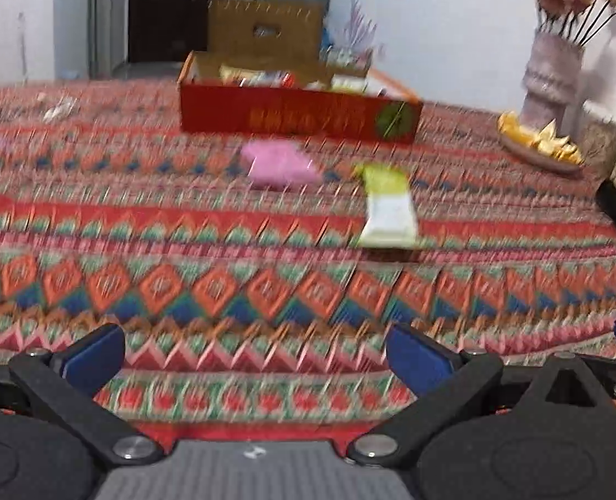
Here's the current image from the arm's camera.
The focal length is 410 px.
Figure out the depth difference between point x=307, y=20 and the closer point x=208, y=413
(A) 1.067 metres (B) 1.997 metres (C) 3.740 metres
-> A
Identify whichever of point x=561, y=109 and point x=355, y=8 lies farther from the camera.
(A) point x=355, y=8 (B) point x=561, y=109
-> A
Of point x=356, y=359 and point x=475, y=380, which is a longer way from the camera?
(A) point x=475, y=380 (B) point x=356, y=359
-> B
So how far away from us is point x=136, y=9 in this picture?
(A) 3.853 metres (B) 17.067 metres (C) 8.109 metres
-> A
